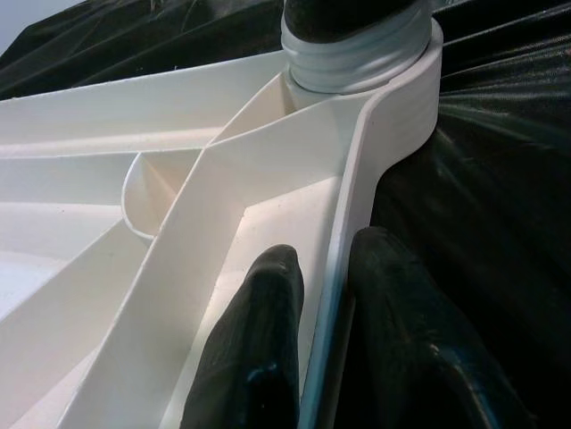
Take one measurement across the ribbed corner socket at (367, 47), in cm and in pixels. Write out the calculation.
Real span ≈ 5.1 cm
Edge pixels: (283, 47), (426, 47)
Span in pixels = 426 − 283 = 143 px
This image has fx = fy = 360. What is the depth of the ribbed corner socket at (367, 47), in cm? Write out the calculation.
Depth = focal length × real span / span in pixels = 360 × 5.1 / 143 = 12.8 cm
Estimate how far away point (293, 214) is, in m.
0.15
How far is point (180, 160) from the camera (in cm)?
15.6
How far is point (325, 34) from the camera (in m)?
0.12
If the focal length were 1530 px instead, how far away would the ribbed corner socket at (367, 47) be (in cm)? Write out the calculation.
Depth = focal length × real span / span in pixels = 1530 × 5.1 / 143 = 54.6 cm
